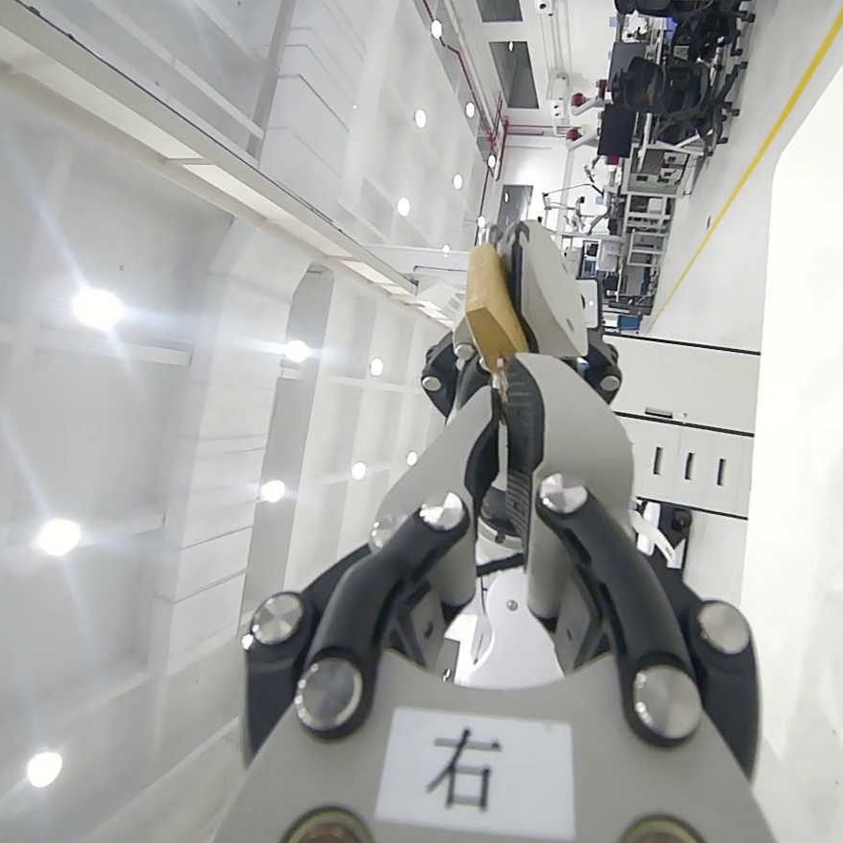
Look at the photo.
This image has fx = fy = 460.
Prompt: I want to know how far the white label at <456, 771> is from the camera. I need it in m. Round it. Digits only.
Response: 0.05

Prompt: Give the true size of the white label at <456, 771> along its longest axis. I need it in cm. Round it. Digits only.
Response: 2

